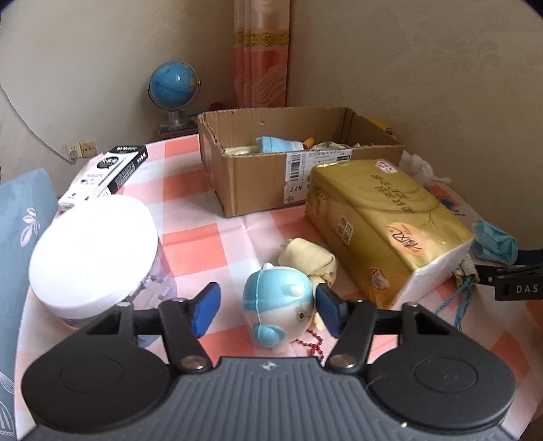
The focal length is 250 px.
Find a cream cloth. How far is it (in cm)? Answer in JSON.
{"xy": [309, 260], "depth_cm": 18.3}
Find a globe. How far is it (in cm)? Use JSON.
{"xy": [173, 85], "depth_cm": 81.0}
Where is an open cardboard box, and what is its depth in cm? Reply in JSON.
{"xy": [258, 176], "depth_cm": 22.6}
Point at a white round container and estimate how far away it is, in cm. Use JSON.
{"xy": [94, 250], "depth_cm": 12.4}
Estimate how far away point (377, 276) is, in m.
0.16
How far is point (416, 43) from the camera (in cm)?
29.5
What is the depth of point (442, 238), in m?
0.15
